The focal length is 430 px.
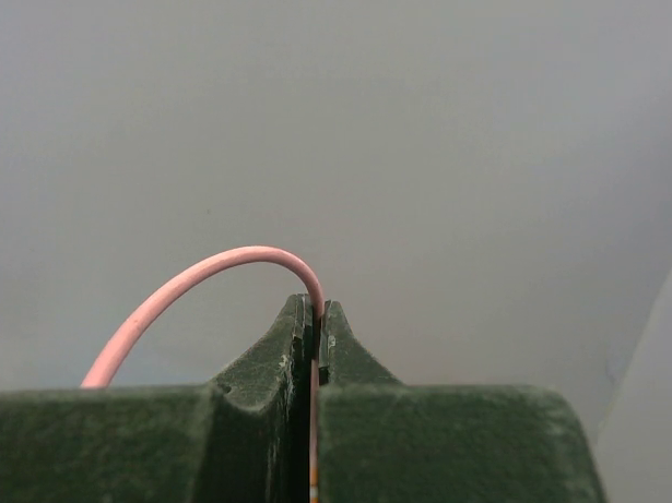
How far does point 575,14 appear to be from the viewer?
503 mm

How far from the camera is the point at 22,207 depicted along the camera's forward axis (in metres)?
0.640

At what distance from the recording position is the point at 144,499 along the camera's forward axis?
2.8 centimetres

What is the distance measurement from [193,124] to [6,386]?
0.574 meters

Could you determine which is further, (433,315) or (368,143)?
(433,315)

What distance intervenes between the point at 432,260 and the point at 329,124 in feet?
0.741

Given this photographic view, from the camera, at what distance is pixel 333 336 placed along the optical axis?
107mm

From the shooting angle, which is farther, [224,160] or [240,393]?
[224,160]

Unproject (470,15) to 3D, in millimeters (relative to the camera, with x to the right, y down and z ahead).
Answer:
(160, -282, 508)

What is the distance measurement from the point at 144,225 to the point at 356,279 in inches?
12.38

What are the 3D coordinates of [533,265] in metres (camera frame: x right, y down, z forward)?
(0.269, 0.019, 0.577)

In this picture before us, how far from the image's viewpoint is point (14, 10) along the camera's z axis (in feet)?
1.872

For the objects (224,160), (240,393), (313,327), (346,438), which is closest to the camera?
(346,438)

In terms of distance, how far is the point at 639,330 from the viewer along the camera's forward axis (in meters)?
0.587

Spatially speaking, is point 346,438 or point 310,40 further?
point 310,40

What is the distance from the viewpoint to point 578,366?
0.608 metres

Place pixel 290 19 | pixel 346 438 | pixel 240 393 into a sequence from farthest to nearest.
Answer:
pixel 290 19, pixel 240 393, pixel 346 438

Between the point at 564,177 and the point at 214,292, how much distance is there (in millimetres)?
503

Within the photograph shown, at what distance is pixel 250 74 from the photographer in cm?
54.6

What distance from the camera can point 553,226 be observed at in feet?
1.847

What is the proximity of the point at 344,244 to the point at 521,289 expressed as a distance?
0.826 feet

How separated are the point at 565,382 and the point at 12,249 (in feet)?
2.826

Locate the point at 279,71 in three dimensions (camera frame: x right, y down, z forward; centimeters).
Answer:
(-7.2, -22.7, 54.1)
